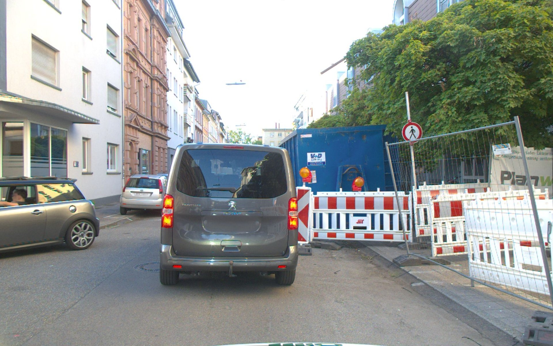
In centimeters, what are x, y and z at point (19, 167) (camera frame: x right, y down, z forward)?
(-817, -8, 1452)

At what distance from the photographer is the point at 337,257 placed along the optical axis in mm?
9214

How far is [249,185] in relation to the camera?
19.1 feet

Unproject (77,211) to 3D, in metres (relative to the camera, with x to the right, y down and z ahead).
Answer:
(-4.02, 0.78, 9.19)

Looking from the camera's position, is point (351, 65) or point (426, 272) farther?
point (351, 65)

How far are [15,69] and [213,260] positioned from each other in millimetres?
11386

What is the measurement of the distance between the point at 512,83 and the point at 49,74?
14845mm

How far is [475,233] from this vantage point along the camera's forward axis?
5.70 meters

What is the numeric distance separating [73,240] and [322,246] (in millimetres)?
4962

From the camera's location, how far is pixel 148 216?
17.8 metres

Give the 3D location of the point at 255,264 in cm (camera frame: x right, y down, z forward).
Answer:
(-31, 111, 573)

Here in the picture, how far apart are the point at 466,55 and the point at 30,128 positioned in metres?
12.8

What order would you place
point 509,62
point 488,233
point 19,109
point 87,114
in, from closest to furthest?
point 488,233 < point 509,62 < point 19,109 < point 87,114

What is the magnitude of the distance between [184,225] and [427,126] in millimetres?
6310

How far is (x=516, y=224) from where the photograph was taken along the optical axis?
547 centimetres

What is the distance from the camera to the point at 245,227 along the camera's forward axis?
19.0ft

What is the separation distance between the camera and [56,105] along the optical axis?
1412 cm

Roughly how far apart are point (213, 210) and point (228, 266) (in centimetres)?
68

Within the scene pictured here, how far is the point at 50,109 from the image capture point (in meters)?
14.7

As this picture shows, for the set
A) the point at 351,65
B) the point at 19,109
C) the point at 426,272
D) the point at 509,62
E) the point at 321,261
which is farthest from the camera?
the point at 19,109

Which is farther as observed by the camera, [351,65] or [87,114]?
[87,114]

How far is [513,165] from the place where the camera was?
31.0 feet

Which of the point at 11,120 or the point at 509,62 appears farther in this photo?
the point at 11,120
